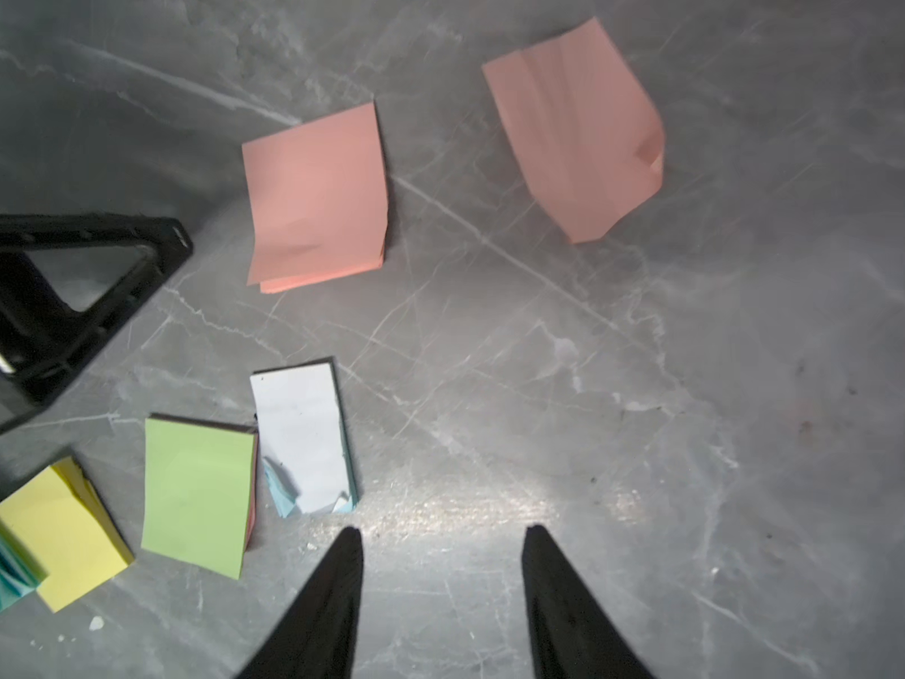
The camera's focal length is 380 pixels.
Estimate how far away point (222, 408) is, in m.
0.226
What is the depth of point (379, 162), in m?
0.191
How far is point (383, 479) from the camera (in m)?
0.209
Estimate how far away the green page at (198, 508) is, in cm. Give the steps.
Actual size ≈ 8.5 cm
Opposite edges: (196, 564), (201, 425)
Size in the image = sqrt((201 - 196)^2 + (564 - 425)^2) = 139 px
Depth = focal length * actual size / size in the image = 380 * 8.5 / 139 = 23.2 cm
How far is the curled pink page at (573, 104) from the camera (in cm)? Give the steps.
Actual size ≈ 8.3 cm
Opposite edges: (547, 40), (620, 218)
Size in the image = sqrt((620 - 547)^2 + (218 - 40)^2) = 192 px
Depth = focal length * actual size / size in the image = 380 * 8.3 / 192 = 16.4 cm
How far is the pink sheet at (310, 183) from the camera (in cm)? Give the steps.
Actual size ≈ 7.8 cm
Opposite edges: (304, 124), (322, 281)
Size in the image = sqrt((322 - 304)^2 + (281 - 124)^2) = 158 px
Depth = focal length * actual size / size in the image = 380 * 7.8 / 158 = 18.8 cm
